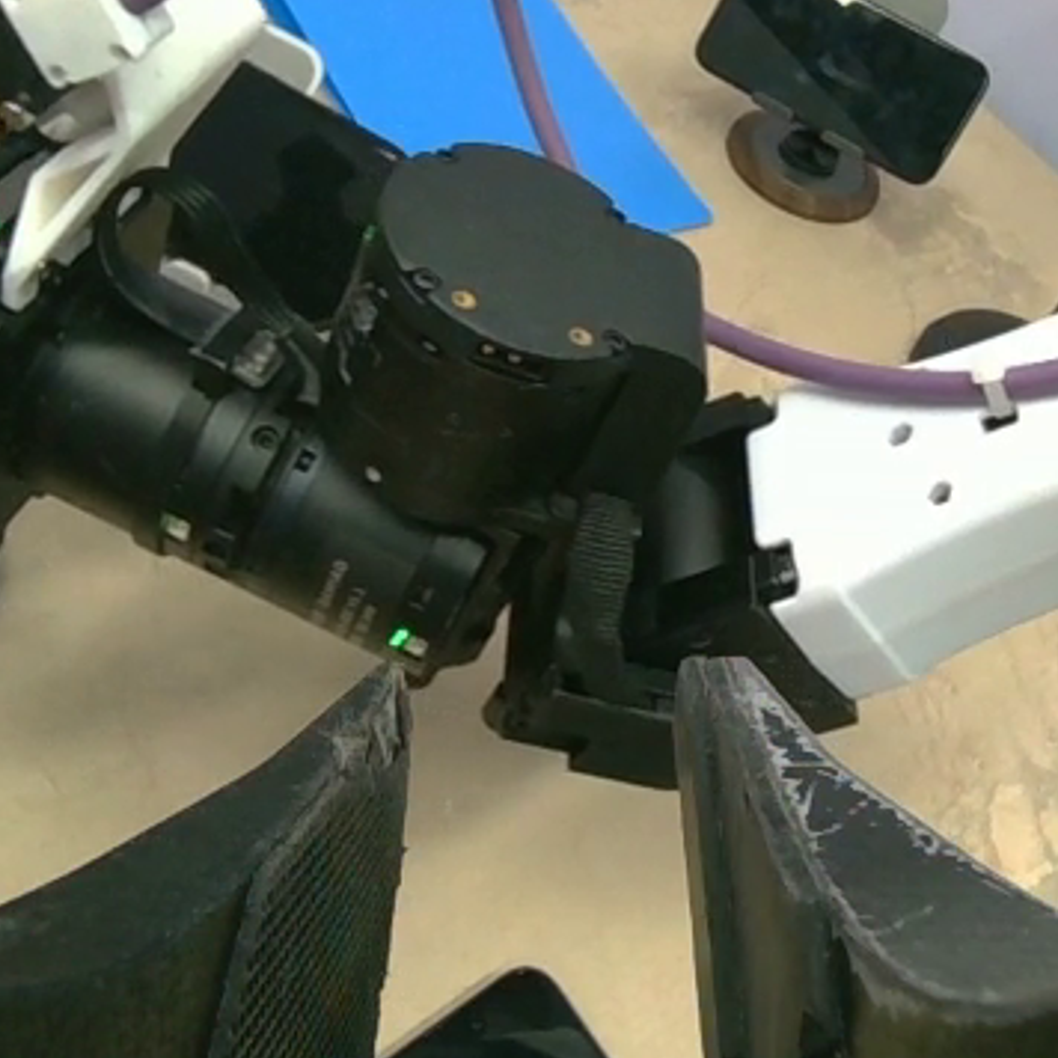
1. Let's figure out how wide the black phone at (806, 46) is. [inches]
2.7 inches.
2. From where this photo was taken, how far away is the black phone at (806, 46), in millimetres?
664 millimetres.
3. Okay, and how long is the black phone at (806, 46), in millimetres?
144 millimetres.
